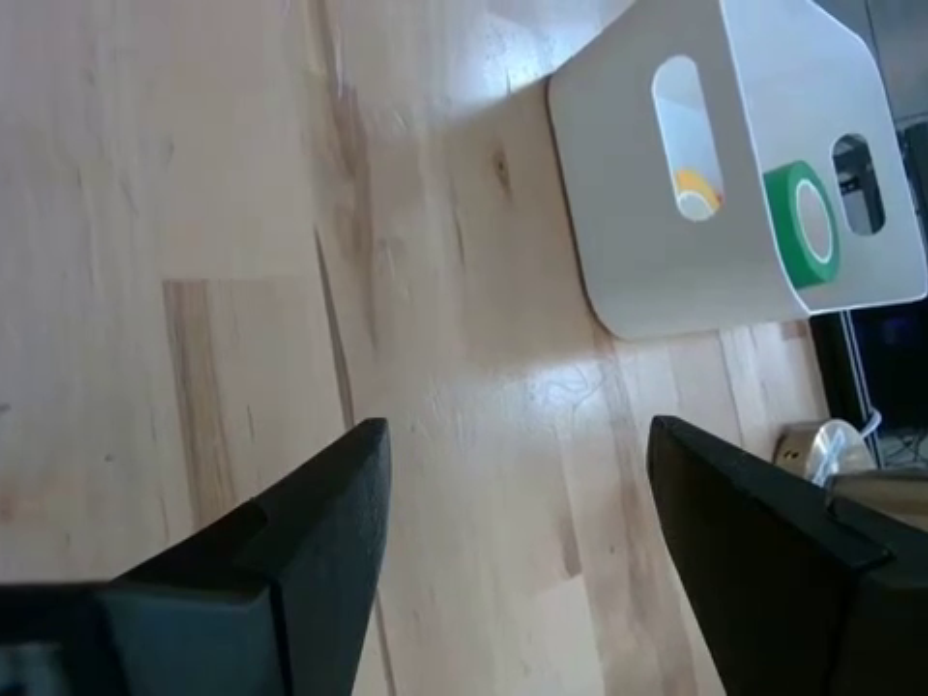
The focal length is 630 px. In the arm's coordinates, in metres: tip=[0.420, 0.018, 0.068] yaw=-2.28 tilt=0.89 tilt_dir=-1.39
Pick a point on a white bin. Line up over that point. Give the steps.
White bin: pixel (718, 89)
Where the gripper would land: (325, 482)
Offset right in the picture ~ 0.094 m
Offset up in the picture ~ 0.127 m
Picture right, in the arm's axes = (cos(yaw), sin(yaw)) = (cos(-2.28), sin(-2.28)) = (-0.651, -0.759)
Picture up, in the arm's axes = (-sin(yaw), cos(yaw)) = (0.759, -0.651)
Move = offset right * picture right + offset up * picture up = 0.094 * (-0.651, -0.759) + 0.127 * (0.759, -0.651) = (0.035, -0.154) m
Target = tip + move = (0.420, 0.018) + (0.035, -0.154) = (0.455, -0.136) m
Length of the move = sqrt(0.035**2 + (-0.154)**2) = 0.158 m
Already lined up (within 0.02 m)? 0.158 >= 0.02, so no
